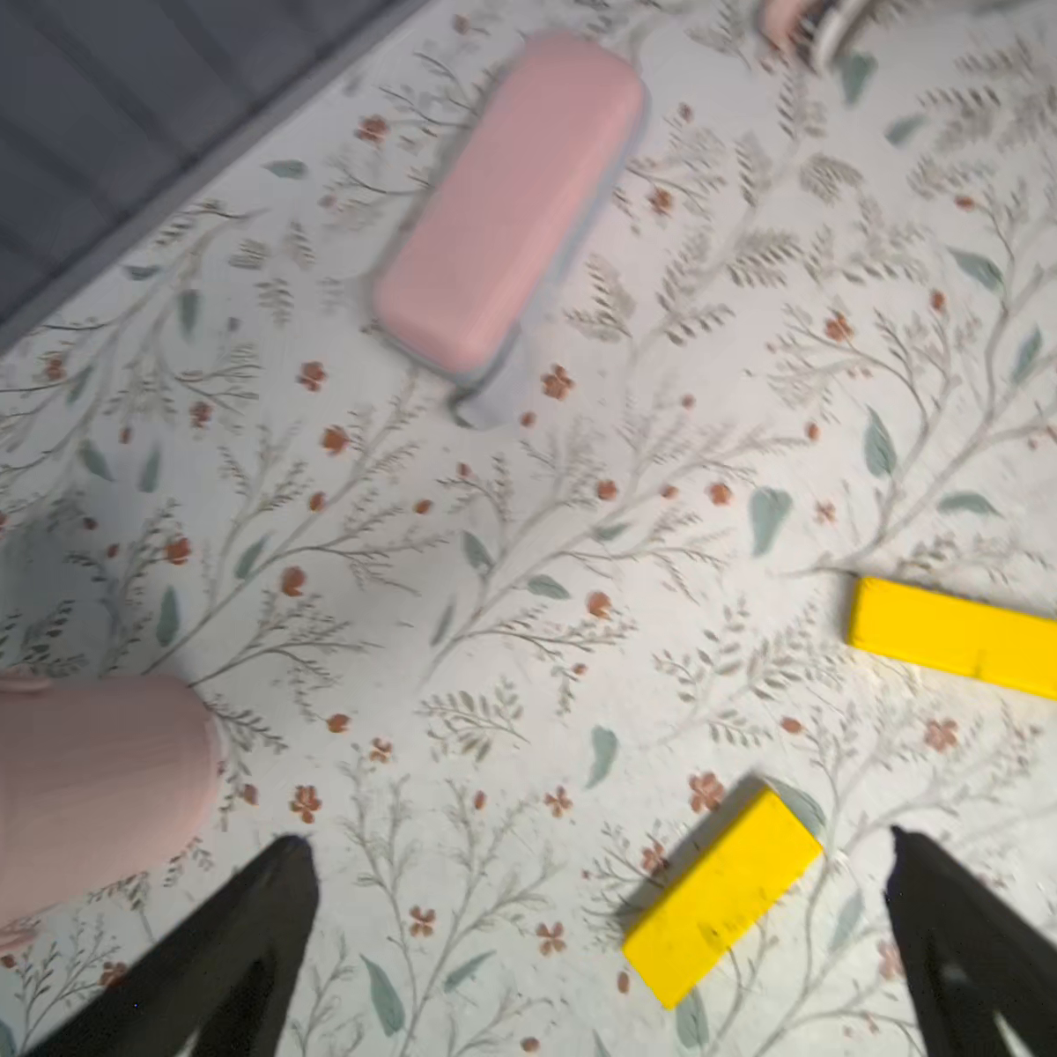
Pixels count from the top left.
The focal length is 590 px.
Prompt: Tell me the actual length of the yellow block. Roughly is fine.
Response: about 88 millimeters

